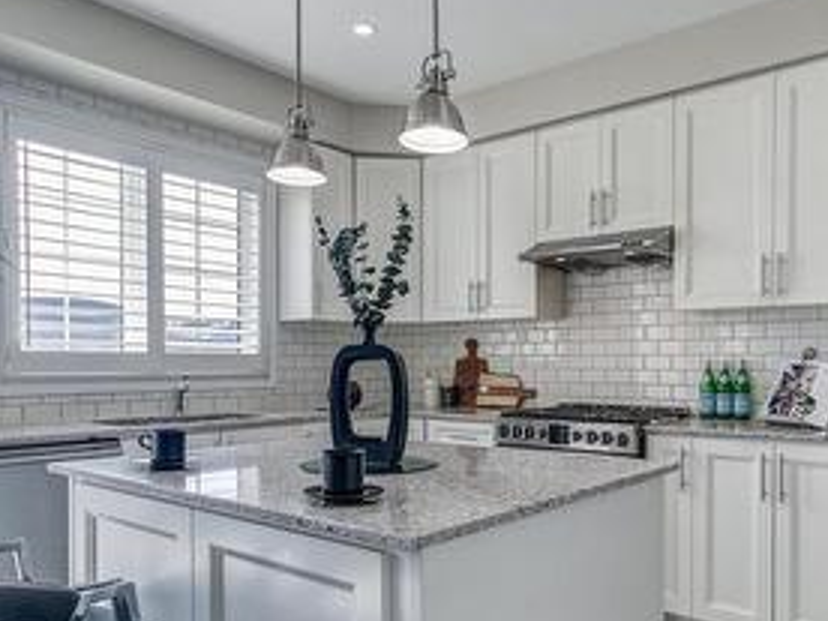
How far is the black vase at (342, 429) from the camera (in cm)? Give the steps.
Endpoints: (369, 337), (368, 473)
Real size ~ 35.4 cm
Apparent size = sqrt((369 - 368)**2 + (473 - 337)**2) = 136 px
Focal length ~ 730 px
Depth = focal length * real size / apparent size = 730 * 35.4 / 136 = 190.0 cm
